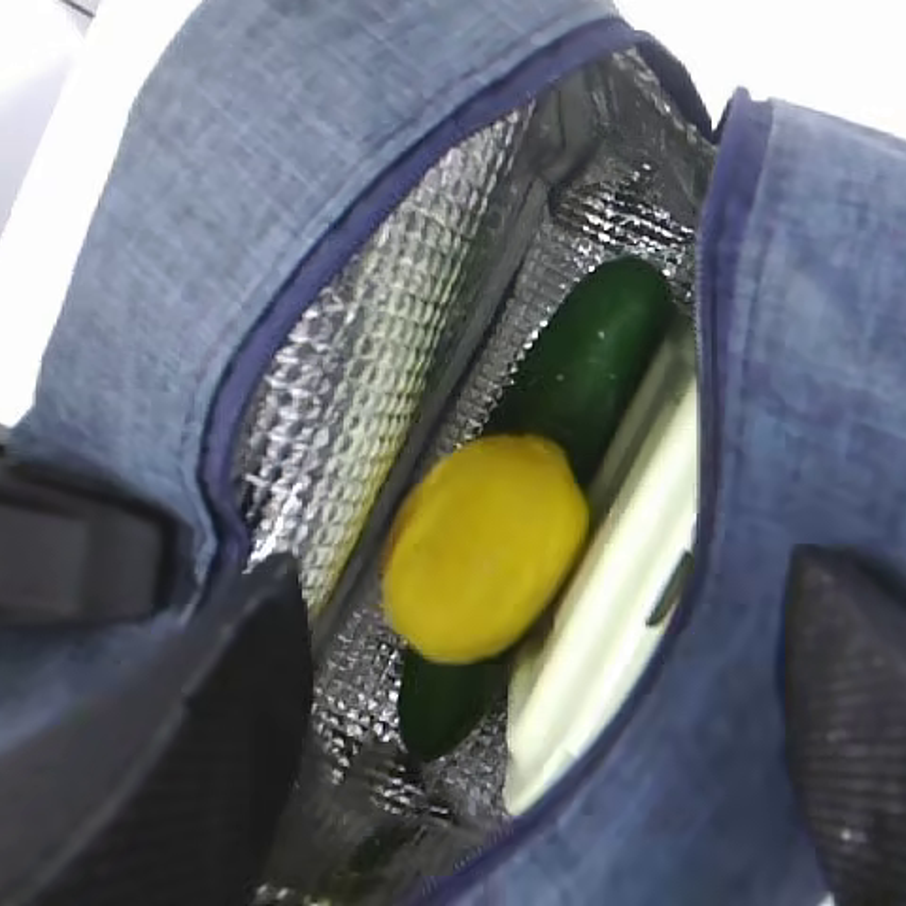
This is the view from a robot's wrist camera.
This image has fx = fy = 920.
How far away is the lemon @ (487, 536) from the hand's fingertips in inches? 4.2 inches
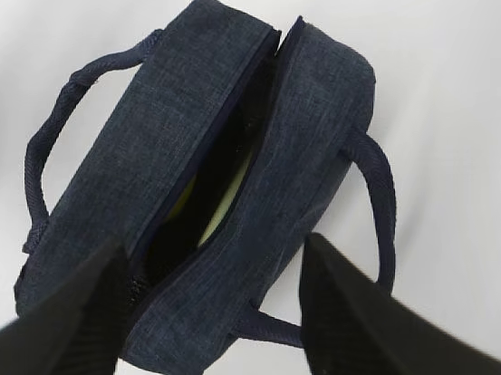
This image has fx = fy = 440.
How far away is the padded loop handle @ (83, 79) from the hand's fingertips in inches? 9.0 inches
